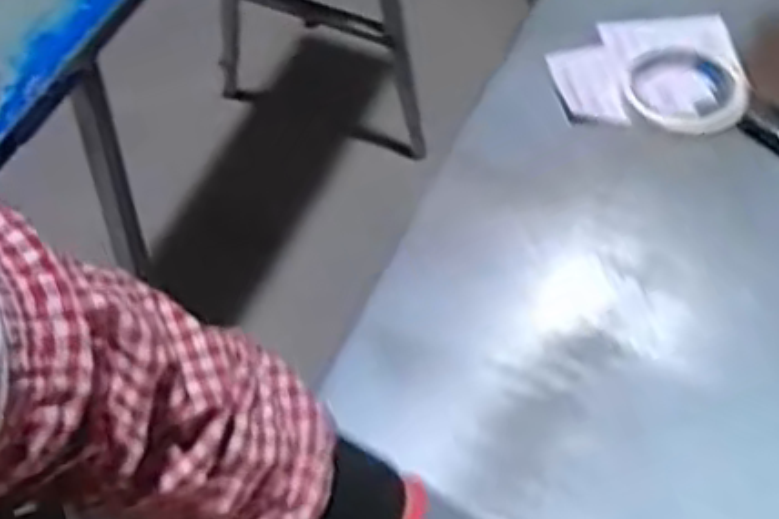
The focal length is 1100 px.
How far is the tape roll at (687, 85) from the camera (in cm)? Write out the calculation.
Edge pixels: (624, 91), (749, 91)
Physical span ≈ 10.0 cm
Span in the image = 749 - 624 = 125 px
Depth = focal length · physical span / span in the image = 1100 · 10.0 / 125 = 88.0 cm
